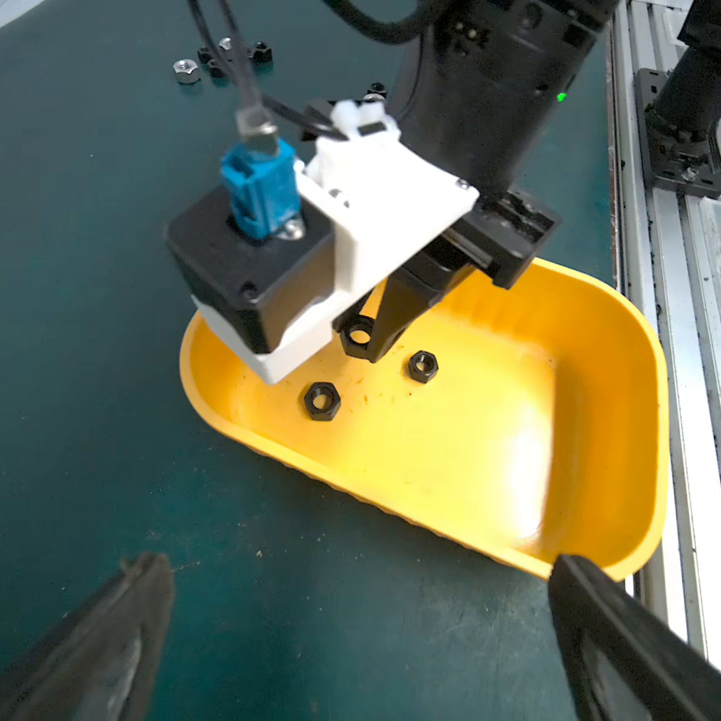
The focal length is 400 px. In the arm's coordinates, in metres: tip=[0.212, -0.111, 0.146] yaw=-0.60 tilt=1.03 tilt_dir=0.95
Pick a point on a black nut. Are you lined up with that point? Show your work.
Black nut: at (321, 399)
Where the gripper would land, going straight down: (352, 601)
Offset right in the picture ≈ -0.021 m
Offset up in the picture ≈ 0.105 m
Picture right, in the arm's axes = (cos(yaw), sin(yaw)) = (cos(-0.60), sin(-0.60)) = (0.825, -0.565)
Picture up, in the arm's axes = (-sin(yaw), cos(yaw)) = (0.565, 0.825)
Move = offset right * picture right + offset up * picture up = -0.021 * (0.825, -0.565) + 0.105 * (0.565, 0.825) = (0.042, 0.098) m
New position = tip + move = (0.212, -0.111) + (0.042, 0.098) = (0.254, -0.013) m
Length of the move = sqrt(0.042^2 + 0.098^2) = 0.107 m
Lined up (within 0.02 m)? 0.107 >= 0.02, so no
